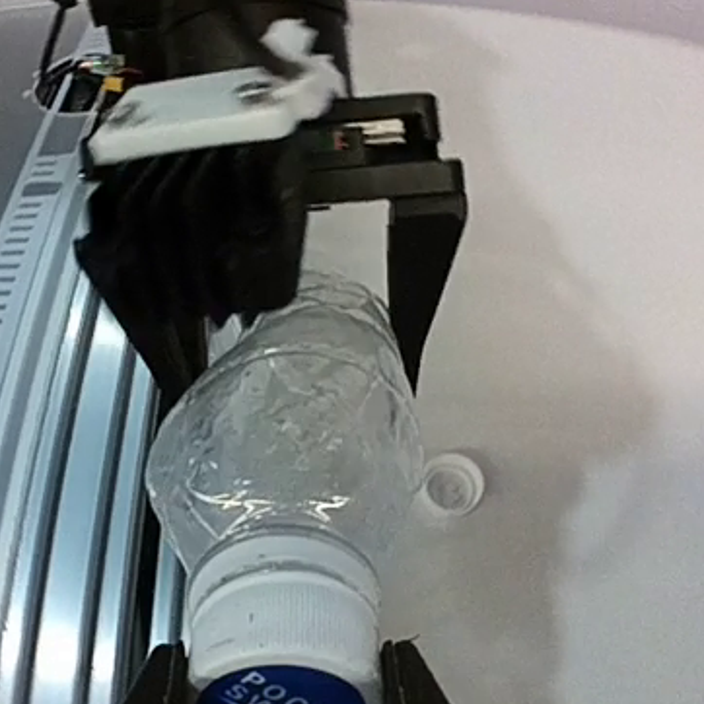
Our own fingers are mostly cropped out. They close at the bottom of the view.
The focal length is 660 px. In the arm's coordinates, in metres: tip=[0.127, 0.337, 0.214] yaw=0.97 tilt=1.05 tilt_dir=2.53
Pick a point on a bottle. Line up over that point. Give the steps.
Bottle: pixel (286, 457)
Where the gripper would land: (283, 675)
Offset right in the image ≈ 0.001 m
Offset up in the image ≈ 0.036 m
Image right, in the arm's axes = (cos(yaw), sin(yaw)) = (cos(0.97), sin(0.97)) = (0.565, 0.825)
Image up, in the arm's axes = (-sin(yaw), cos(yaw)) = (-0.825, 0.565)
Move = offset right · image right + offset up · image up = 0.001 · (0.565, 0.825) + 0.036 · (-0.825, 0.565) = (-0.029, 0.021) m
New position = tip + move = (0.127, 0.337) + (-0.029, 0.021) = (0.098, 0.358) m
Length of the move = √((-0.029)² + 0.021²) = 0.036 m
Lined up before the move (within 0.02 m)? 0.036 ≥ 0.02, so no
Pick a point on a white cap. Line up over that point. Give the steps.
White cap: pixel (282, 607)
Where the gripper would land: (283, 675)
Offset right in the image ≈ -0.001 m
Offset up in the image ≈ 0.008 m
Image right, in the arm's axes = (cos(yaw), sin(yaw)) = (cos(0.97), sin(0.97)) = (0.565, 0.825)
Image up, in the arm's axes = (-sin(yaw), cos(yaw)) = (-0.825, 0.565)
Move = offset right · image right + offset up · image up = -0.001 · (0.565, 0.825) + 0.008 · (-0.825, 0.565) = (-0.007, 0.004) m
New position = tip + move = (0.127, 0.337) + (-0.007, 0.004) = (0.120, 0.341) m
Length of the move = √((-0.007)² + 0.004²) = 0.008 m
Lined up before the move (within 0.02 m)? 0.008 < 0.02, so yes
